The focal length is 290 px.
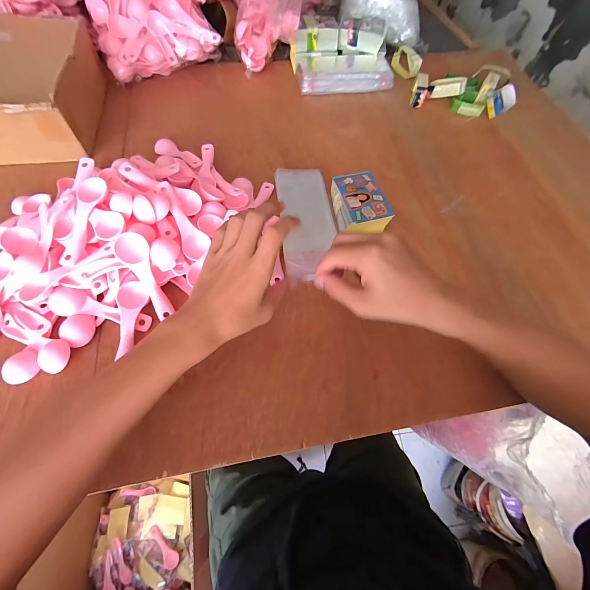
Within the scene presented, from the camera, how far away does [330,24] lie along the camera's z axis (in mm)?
637

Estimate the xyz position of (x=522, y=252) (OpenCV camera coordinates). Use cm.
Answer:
(35.3, -6.6, 45.2)

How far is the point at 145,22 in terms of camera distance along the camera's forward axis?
0.58 m

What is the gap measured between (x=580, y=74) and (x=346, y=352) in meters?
1.47

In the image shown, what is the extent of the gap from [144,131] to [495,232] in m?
0.66

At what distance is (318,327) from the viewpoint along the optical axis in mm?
375

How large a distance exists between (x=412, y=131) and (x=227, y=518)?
80.7 cm

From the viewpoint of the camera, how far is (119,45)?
580 millimetres

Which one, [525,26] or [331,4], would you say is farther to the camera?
[525,26]

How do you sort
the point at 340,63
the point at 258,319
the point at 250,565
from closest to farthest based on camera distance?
the point at 258,319 → the point at 250,565 → the point at 340,63

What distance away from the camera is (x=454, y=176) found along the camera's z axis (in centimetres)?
52.4

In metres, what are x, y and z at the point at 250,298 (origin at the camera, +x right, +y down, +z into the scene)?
(-0.043, 0.003, 0.281)

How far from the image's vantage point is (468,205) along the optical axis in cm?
49.5

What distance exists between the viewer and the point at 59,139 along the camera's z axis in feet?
1.56

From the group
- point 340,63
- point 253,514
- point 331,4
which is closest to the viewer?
point 253,514

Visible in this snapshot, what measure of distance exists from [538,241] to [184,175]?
57.1cm

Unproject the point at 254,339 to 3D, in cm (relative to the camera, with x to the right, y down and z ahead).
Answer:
(-5.1, 5.6, 36.5)

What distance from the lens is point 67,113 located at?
45.4 centimetres

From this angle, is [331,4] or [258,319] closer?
[258,319]

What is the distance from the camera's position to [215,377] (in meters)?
0.34

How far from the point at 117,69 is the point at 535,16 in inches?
64.87

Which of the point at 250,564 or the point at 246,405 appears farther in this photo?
the point at 250,564

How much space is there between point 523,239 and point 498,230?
0.04m
